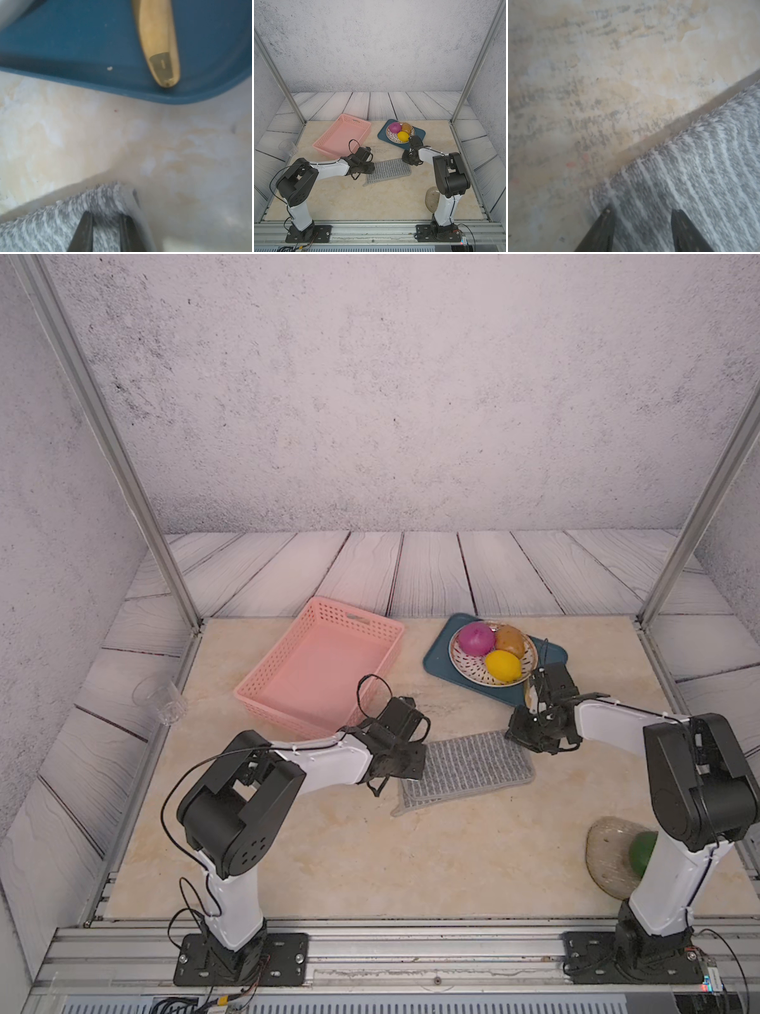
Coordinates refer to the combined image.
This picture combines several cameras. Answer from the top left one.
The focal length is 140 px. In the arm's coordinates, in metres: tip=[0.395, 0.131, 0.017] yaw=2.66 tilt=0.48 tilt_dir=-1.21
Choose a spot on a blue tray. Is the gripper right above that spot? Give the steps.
Blue tray: pixel (64, 65)
Going straight down, the gripper lands at: (112, 212)
Error right in the picture ≈ -0.034 m
Error up in the picture ≈ 0.091 m
Picture right, in the arm's axes = (cos(yaw), sin(yaw)) = (cos(2.66), sin(2.66)) = (-0.886, 0.463)
Picture up, in the arm's axes = (-sin(yaw), cos(yaw)) = (-0.463, -0.886)
Move = error right * picture right + error up * picture up = -0.034 * (-0.886, 0.463) + 0.091 * (-0.463, -0.886) = (-0.012, -0.096) m
Target = tip + move = (0.395, 0.131) + (-0.012, -0.096) = (0.383, 0.035) m
Length of the move = sqrt((-0.012)^2 + (-0.096)^2) = 0.097 m
Lined up (within 0.02 m)? 0.097 >= 0.02, so no
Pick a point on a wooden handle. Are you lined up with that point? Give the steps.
Wooden handle: pixel (158, 43)
Going straight down, the gripper lands at: (112, 212)
Error right in the picture ≈ 0.026 m
Error up in the picture ≈ 0.093 m
Picture right, in the arm's axes = (cos(yaw), sin(yaw)) = (cos(2.66), sin(2.66)) = (-0.886, 0.463)
Picture up, in the arm's axes = (-sin(yaw), cos(yaw)) = (-0.463, -0.886)
Move = error right * picture right + error up * picture up = 0.026 * (-0.886, 0.463) + 0.093 * (-0.463, -0.886) = (-0.066, -0.070) m
Target = tip + move = (0.395, 0.131) + (-0.066, -0.070) = (0.329, 0.061) m
Length of the move = sqrt((-0.066)^2 + (-0.070)^2) = 0.096 m
Lined up (within 0.02 m)? 0.096 >= 0.02, so no
